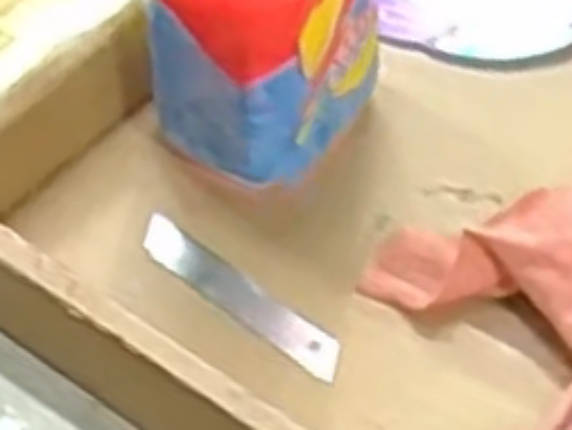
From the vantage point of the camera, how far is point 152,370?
46.4 cm

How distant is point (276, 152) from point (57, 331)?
0.13m

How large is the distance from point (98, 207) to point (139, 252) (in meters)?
0.03

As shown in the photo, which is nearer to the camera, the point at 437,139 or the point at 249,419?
the point at 249,419

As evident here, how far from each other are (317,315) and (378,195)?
64mm

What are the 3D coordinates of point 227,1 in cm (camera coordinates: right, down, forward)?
(-2.1, -7.6, 49.8)

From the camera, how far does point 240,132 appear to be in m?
0.55

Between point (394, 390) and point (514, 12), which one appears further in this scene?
point (514, 12)

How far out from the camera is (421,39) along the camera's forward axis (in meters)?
0.63

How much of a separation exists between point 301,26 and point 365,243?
0.10m

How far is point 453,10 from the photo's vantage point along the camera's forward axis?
64.0 cm

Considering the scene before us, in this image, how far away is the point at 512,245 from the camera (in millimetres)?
518

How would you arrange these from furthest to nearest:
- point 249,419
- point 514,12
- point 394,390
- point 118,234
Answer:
point 514,12, point 118,234, point 394,390, point 249,419

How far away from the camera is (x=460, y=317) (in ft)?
1.74

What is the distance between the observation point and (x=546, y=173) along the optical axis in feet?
1.89

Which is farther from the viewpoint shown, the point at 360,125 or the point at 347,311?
the point at 360,125

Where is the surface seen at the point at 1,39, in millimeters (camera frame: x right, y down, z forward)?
(-123, -75, 600)

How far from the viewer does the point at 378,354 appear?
1.723 ft

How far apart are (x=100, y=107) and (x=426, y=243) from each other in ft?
0.51

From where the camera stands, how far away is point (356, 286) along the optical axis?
1.803ft

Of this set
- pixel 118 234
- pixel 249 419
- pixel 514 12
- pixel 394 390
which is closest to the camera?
pixel 249 419

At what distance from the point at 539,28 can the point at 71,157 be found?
21.8cm

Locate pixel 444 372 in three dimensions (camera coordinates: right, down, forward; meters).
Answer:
(0.059, 0.058, 0.518)
